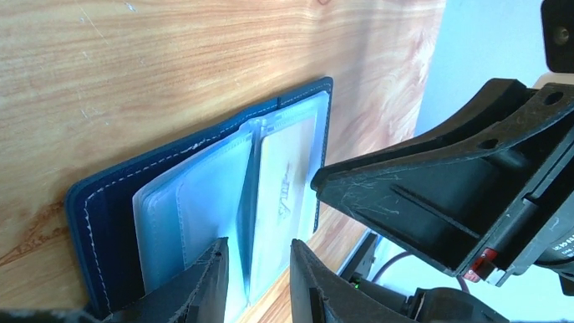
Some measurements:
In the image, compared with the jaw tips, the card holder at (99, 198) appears higher.
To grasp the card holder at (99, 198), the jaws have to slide left.
